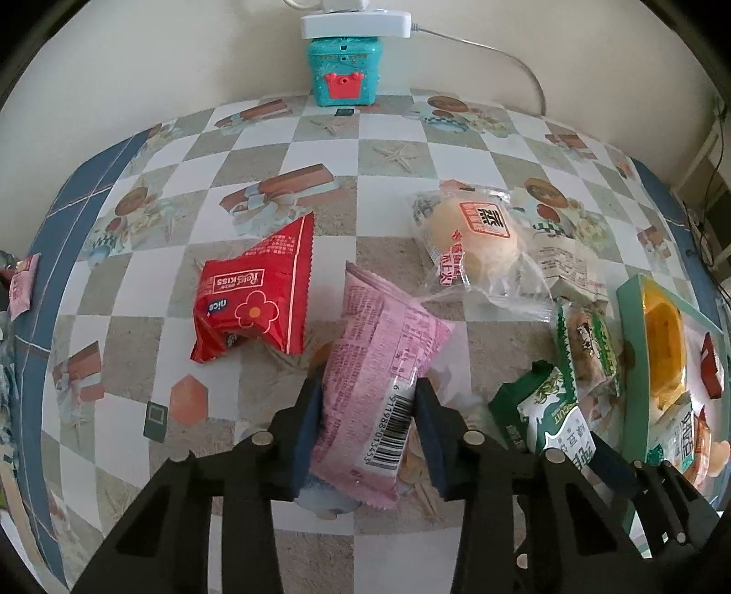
The spot at [336, 348] is at a depth of 12.0 cm.
The spot at [152, 159] is at a depth of 24.1 cm.
The spot at [423, 327] is at a depth of 12.3 cm.
